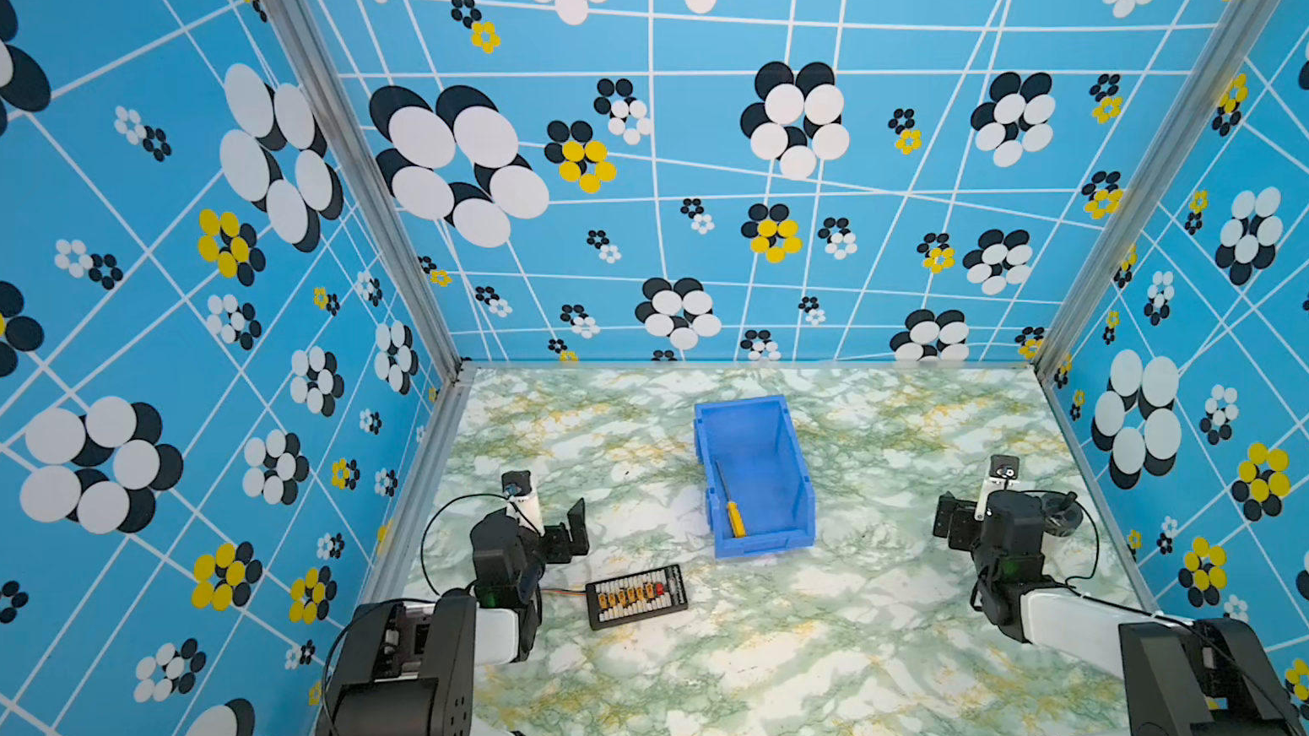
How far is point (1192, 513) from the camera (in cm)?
88.2
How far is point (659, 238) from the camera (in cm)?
105.7
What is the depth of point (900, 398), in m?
1.172
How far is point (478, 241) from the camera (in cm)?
105.8
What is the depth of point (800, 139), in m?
0.925
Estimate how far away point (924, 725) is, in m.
0.812
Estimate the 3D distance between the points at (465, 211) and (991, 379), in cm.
99.5
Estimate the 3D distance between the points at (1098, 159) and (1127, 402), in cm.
39.0
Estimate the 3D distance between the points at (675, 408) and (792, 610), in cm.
43.2
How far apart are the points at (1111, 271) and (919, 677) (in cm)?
74.8
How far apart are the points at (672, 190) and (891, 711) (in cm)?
82.9
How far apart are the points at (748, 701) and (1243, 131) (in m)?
0.989
